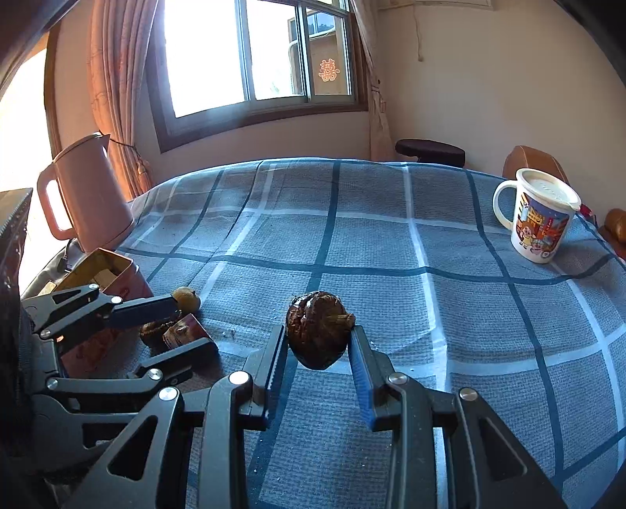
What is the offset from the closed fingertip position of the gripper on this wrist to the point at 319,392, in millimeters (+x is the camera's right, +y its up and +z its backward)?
(1, -41, -9)

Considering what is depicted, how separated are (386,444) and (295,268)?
0.581 ft

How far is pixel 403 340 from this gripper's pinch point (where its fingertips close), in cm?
7.1

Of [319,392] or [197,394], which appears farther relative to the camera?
[319,392]

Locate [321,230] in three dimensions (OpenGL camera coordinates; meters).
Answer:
(0.007, 0.047, -0.288)

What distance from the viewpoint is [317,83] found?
1.494 m

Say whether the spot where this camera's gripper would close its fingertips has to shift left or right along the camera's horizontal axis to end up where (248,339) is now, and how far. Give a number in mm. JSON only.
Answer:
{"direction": "left", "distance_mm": 53}

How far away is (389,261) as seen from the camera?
9.14 inches

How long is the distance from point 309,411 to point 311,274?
12.9cm

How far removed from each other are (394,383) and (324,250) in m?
0.194

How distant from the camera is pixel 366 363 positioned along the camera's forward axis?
0.087 meters

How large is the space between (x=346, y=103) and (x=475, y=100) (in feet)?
3.897

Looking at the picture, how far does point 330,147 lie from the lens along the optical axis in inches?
68.27

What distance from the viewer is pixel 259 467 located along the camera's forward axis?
0.100m

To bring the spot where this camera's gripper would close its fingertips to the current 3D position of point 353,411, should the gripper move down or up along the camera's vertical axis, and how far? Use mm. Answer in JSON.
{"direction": "down", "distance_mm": 48}

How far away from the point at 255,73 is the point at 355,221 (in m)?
1.484

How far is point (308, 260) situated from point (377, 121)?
7.237 ft

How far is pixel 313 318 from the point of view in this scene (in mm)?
108

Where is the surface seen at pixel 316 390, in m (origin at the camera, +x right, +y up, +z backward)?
(0.000, -0.077, -0.139)

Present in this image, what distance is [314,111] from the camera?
4.804 ft

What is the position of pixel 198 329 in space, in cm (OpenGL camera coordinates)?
(-8.0, -4.1, -14.8)

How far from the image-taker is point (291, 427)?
0.120 metres

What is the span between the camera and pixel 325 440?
11.3 cm

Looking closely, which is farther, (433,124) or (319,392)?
(433,124)

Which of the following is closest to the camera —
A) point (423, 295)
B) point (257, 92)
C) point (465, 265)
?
point (423, 295)

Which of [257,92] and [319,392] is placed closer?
[319,392]

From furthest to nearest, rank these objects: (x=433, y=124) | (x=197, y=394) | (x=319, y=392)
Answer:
(x=433, y=124) > (x=319, y=392) > (x=197, y=394)
